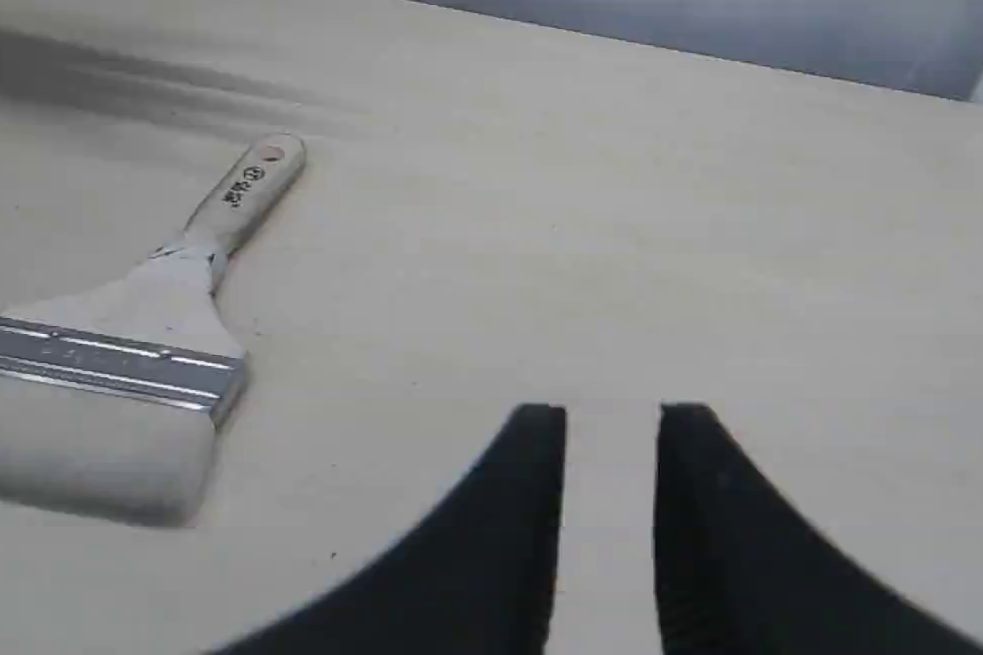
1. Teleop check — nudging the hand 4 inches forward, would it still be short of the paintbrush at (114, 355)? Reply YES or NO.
YES
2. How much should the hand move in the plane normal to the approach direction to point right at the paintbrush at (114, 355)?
Left: 6.8 inches / down: 2.9 inches
